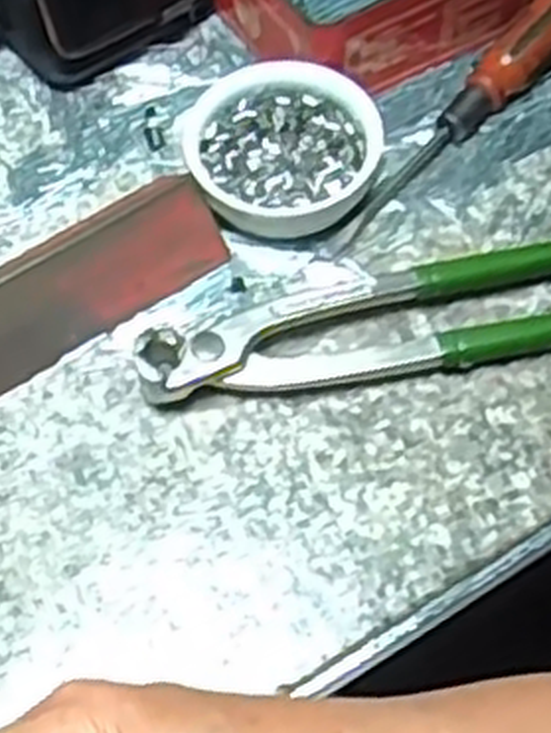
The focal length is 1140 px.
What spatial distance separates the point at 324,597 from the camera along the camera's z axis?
0.359m

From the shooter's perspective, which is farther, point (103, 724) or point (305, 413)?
point (305, 413)

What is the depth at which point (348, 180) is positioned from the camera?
0.428 m

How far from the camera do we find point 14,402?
396 mm

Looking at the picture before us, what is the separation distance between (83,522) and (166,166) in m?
0.156

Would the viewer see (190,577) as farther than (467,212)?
No

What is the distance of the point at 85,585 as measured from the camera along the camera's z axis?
361mm

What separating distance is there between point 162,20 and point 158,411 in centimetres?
18.2

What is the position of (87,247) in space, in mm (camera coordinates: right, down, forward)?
(-67, -43, 404)

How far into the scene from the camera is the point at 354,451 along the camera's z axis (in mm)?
387

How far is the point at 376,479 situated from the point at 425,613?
0.047 metres

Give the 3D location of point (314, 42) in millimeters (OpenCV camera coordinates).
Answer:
(15, -124, 439)

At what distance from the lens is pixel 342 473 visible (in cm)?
38.3

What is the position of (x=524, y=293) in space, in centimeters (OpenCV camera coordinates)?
(9.1, -2.7, 42.5)

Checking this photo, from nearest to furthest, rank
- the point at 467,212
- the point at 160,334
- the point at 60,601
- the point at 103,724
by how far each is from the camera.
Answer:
the point at 103,724, the point at 60,601, the point at 160,334, the point at 467,212

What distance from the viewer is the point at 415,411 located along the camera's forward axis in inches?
15.60

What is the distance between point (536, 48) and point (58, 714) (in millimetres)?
331

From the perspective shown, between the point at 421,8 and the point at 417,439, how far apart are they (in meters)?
0.176

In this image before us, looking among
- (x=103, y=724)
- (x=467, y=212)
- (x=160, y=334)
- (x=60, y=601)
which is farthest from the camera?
(x=467, y=212)

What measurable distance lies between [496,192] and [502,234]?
0.82 inches

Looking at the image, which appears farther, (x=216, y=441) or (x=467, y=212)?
(x=467, y=212)

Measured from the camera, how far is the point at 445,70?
1.571ft

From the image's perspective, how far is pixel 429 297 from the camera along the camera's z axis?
1.352ft
